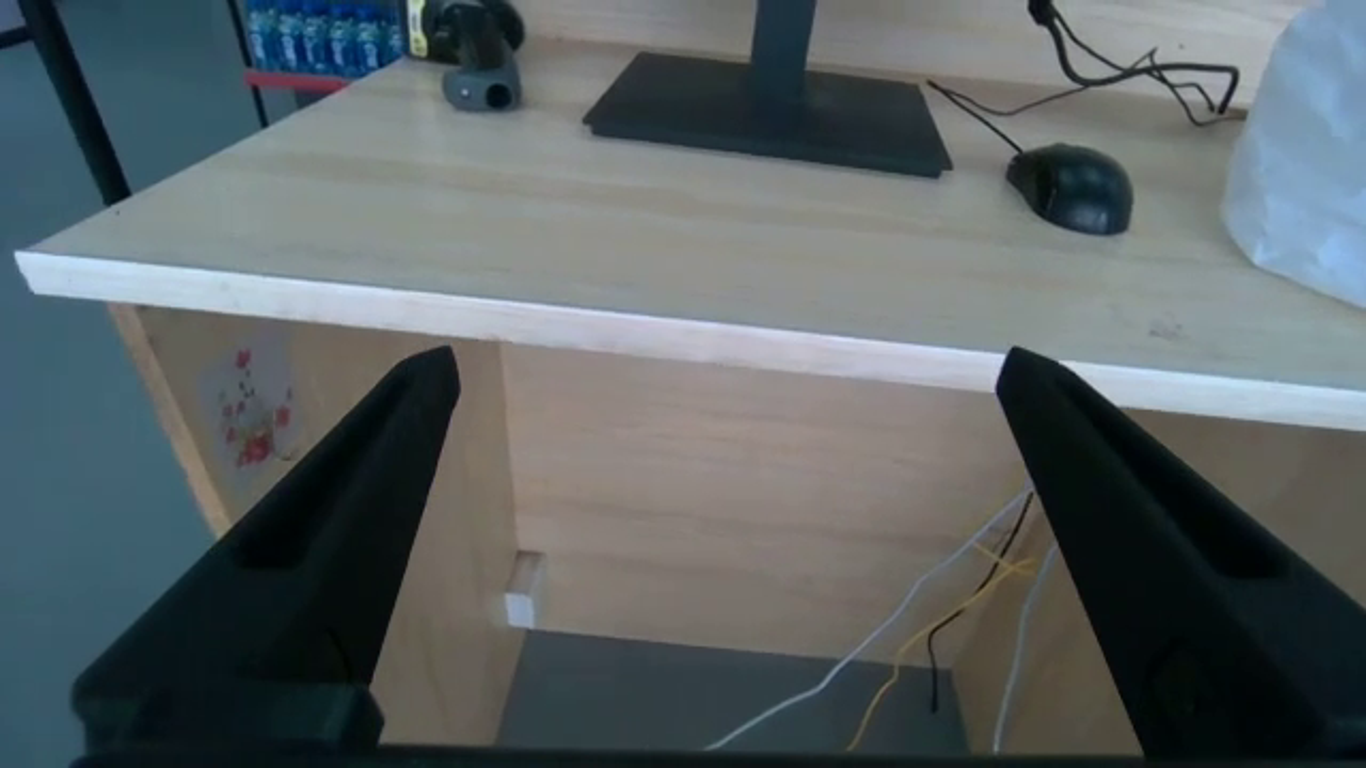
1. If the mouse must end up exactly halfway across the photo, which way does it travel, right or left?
left
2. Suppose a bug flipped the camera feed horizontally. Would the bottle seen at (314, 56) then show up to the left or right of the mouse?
right
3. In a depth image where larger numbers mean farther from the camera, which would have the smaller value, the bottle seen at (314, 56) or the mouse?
the mouse
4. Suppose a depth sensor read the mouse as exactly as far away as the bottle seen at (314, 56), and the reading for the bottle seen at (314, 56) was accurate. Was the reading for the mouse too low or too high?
too high
